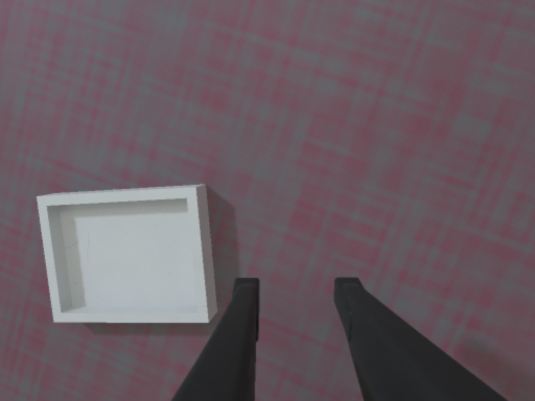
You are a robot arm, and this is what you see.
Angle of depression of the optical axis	77 degrees
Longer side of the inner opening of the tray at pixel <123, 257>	6.4 centimetres
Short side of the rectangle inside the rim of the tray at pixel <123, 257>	4.8 centimetres
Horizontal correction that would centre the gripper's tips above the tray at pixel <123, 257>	7.9 centimetres
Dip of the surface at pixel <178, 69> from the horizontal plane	0 degrees
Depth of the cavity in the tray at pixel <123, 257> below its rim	0.8 centimetres
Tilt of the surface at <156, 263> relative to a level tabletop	0 degrees
